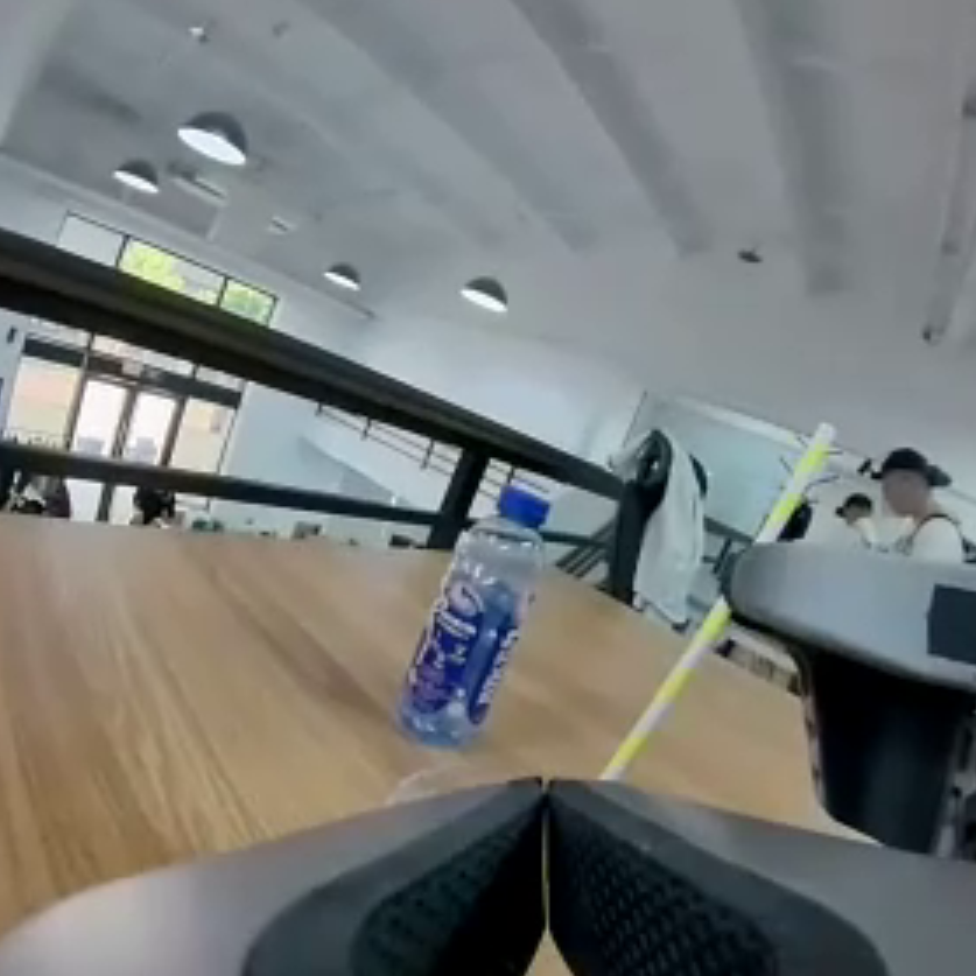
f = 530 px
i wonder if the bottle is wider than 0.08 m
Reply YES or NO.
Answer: NO
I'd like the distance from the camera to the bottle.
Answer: 0.381 m
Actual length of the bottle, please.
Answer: 0.214 m
